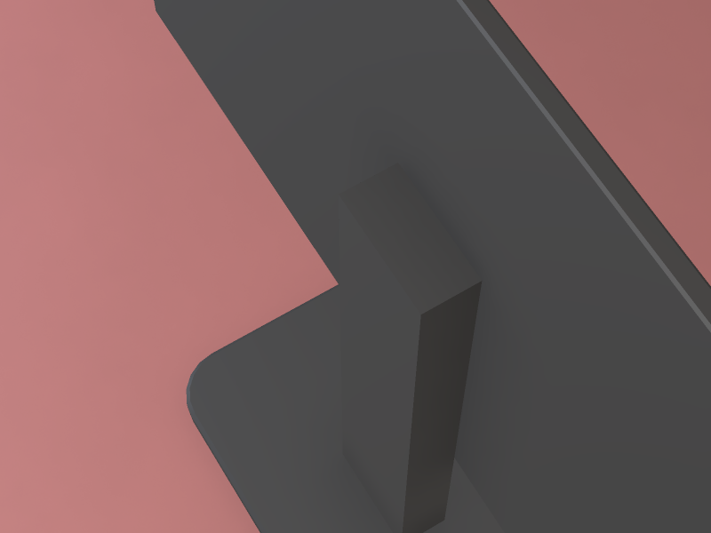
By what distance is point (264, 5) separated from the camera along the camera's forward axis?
0.671m

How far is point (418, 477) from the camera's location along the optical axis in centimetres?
74.2

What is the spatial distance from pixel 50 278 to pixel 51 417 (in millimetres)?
79

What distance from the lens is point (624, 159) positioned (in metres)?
0.930

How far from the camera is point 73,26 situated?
968 mm

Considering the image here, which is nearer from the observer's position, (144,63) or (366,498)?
(366,498)

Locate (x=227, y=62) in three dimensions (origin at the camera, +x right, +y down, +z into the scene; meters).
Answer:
(-0.058, -0.093, 0.774)

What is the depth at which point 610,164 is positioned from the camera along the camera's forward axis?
0.459 metres

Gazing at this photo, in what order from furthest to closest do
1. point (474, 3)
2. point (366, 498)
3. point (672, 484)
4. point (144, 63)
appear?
point (144, 63) > point (366, 498) > point (672, 484) > point (474, 3)

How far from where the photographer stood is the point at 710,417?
0.467 metres

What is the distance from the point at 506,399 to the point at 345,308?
0.082 metres

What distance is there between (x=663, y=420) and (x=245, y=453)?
0.376 m

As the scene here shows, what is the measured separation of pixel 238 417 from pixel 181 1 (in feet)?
0.688

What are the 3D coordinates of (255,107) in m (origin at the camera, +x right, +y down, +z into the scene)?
(-0.045, -0.072, 0.768)

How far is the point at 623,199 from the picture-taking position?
0.455m

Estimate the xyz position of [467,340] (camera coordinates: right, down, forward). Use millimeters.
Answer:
(41, 28, 629)

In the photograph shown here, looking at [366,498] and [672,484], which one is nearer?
[672,484]

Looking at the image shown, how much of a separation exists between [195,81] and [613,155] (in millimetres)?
237

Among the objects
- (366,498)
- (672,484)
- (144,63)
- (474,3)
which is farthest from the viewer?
(144,63)

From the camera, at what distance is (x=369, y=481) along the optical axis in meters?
0.816

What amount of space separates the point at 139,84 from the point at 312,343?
191mm

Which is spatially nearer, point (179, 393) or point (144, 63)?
point (179, 393)

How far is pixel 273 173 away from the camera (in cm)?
80.2
